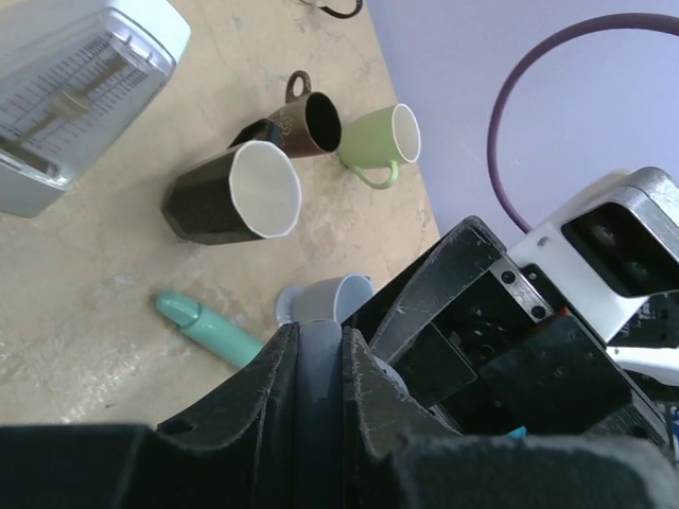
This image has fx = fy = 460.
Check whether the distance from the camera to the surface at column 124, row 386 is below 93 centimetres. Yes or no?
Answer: Yes
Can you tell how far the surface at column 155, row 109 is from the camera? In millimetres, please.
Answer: ~436 millimetres
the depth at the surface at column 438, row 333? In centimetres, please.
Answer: ~21.3 centimetres
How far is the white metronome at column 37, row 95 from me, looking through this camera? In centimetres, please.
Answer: ~23.9 centimetres
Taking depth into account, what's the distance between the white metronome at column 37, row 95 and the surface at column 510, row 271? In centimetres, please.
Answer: ~25.4 centimetres
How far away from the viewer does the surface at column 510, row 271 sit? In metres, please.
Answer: ~0.199 metres
